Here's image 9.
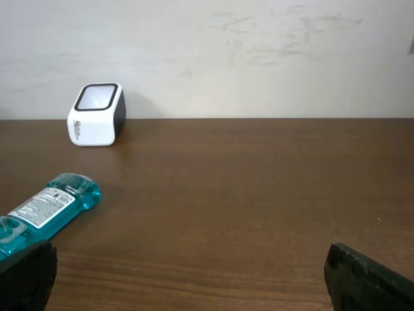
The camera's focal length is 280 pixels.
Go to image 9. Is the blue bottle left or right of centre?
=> left
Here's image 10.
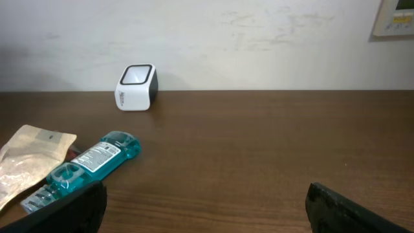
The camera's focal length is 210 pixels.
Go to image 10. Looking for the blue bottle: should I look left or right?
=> left
